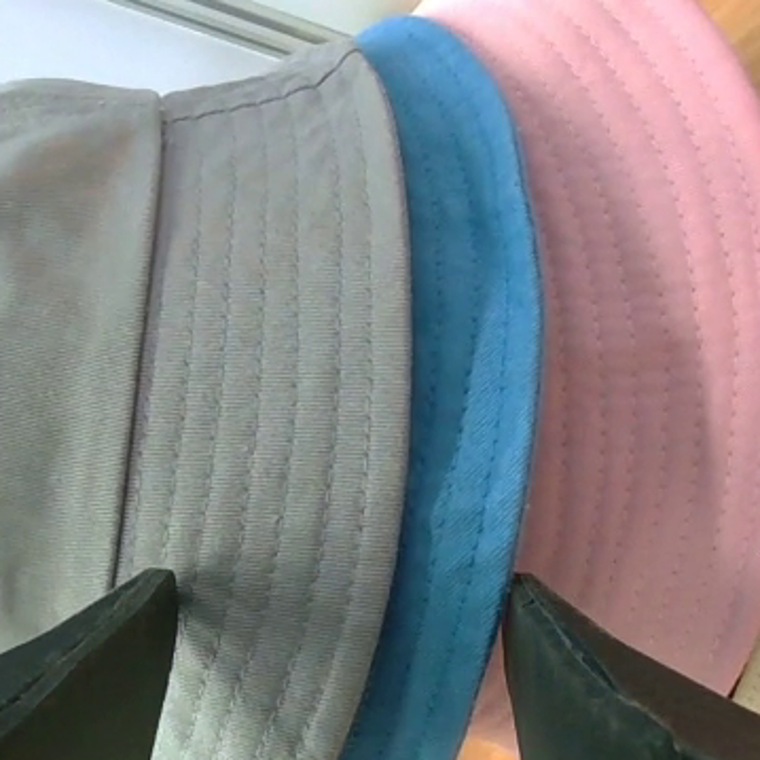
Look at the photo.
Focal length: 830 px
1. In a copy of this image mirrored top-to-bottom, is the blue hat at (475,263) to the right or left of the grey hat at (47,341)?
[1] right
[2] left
1
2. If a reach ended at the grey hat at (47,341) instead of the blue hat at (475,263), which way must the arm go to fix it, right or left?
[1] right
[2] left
1
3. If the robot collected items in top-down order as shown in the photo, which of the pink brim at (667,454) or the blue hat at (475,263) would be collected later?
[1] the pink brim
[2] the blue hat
1
